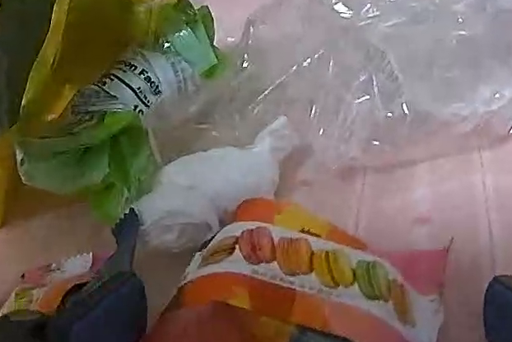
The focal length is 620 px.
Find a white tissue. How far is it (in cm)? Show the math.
Position in the image: (195, 190)
Opposite edges: (142, 234), (292, 129)
Size in pixels = sqrt((292 - 142)^2 + (234 - 129)^2) = 183 px
Actual size: about 6.1 cm
Distance = focal length * actual size / size in pixels = 620 * 6.1 / 183 = 20.7 cm
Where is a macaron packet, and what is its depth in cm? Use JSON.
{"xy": [337, 320], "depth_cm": 13.6}
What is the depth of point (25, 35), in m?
0.172
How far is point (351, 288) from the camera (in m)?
0.143
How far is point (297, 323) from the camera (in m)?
0.137
